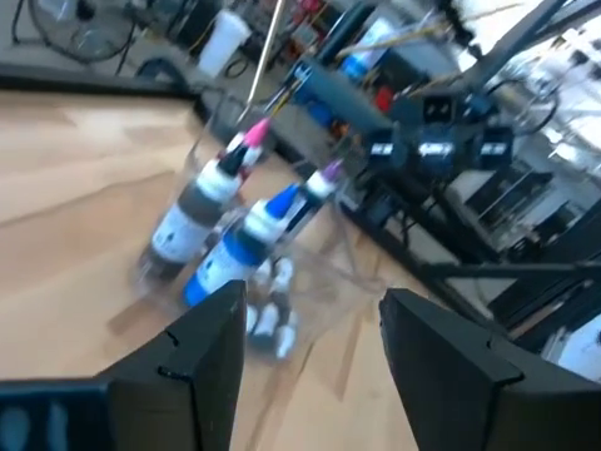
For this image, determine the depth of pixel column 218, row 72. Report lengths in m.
3.541
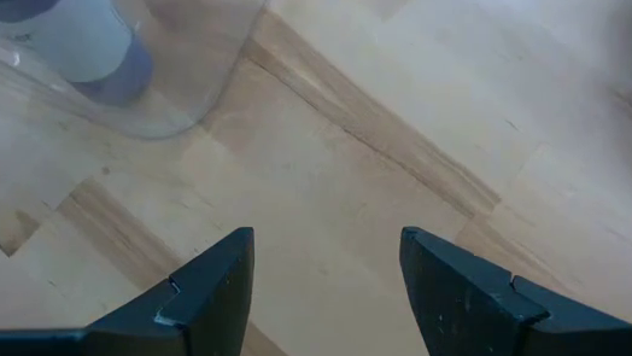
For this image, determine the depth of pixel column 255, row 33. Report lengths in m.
0.172
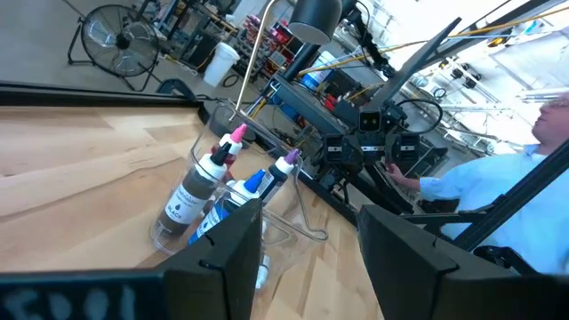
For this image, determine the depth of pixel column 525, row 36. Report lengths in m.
3.432
